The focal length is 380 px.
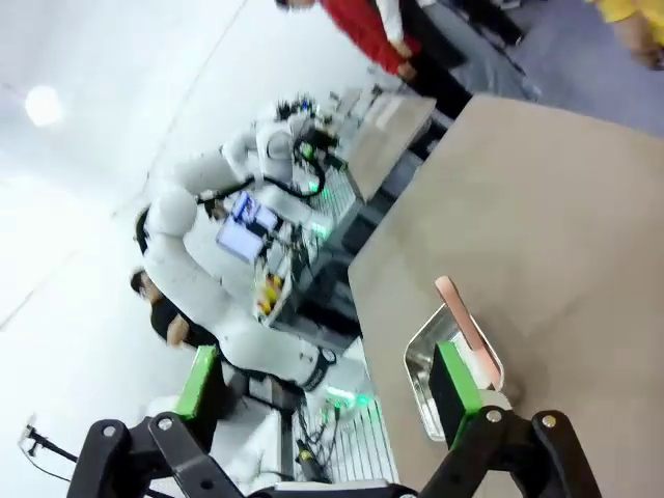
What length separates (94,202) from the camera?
392.0cm

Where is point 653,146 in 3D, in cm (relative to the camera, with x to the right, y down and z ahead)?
(41.4, -14.1, 34.7)

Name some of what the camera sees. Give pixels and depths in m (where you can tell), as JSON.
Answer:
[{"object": "handle", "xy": [461, 313], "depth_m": 0.399}, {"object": "pan", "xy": [421, 366]}]

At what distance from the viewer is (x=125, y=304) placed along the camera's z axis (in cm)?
301.4

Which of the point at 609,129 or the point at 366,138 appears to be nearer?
the point at 609,129

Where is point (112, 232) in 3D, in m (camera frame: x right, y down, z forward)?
(-2.425, -0.246, 3.638)

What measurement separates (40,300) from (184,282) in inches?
104.93

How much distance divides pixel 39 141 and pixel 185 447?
541.1cm

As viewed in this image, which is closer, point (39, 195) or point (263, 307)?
point (263, 307)

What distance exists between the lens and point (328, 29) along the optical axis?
3.94m

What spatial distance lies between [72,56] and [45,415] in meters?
3.99

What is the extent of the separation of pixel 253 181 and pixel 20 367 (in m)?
2.36

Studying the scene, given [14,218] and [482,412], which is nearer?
[482,412]

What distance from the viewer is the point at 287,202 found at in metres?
1.96

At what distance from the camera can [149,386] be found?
8.251ft

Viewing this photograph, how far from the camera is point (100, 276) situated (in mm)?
3075

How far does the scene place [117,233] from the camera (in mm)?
3697

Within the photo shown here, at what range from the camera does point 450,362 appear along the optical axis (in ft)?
0.39
